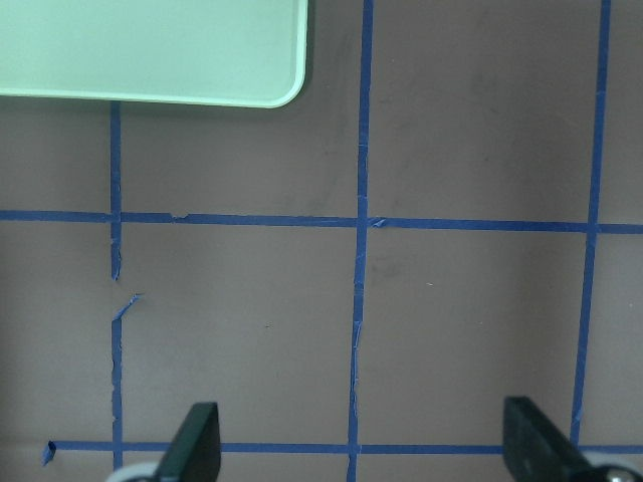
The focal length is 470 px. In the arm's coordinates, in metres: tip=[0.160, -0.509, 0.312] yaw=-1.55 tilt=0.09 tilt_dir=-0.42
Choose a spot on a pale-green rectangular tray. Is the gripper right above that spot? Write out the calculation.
Pale-green rectangular tray: pixel (150, 50)
Going straight down, the gripper lands at: (327, 292)
Offset right in the picture ≈ -0.163 m
Offset up in the picture ≈ 0.237 m
Picture right, in the arm's axes = (cos(yaw), sin(yaw)) = (cos(-1.55), sin(-1.55)) = (0.021, -1.000)
Picture up, in the arm's axes = (-sin(yaw), cos(yaw)) = (1.000, 0.021)
Move = offset right × picture right + offset up × picture up = -0.163 × (0.021, -1.000) + 0.237 × (1.000, 0.021) = (0.234, 0.168) m
Target = tip + move = (0.160, -0.509) + (0.234, 0.168) = (0.394, -0.341) m
Length of the move = √(0.234² + 0.168²) = 0.288 m
Lined up (within 0.02 m)? 0.288 ≥ 0.02, so no
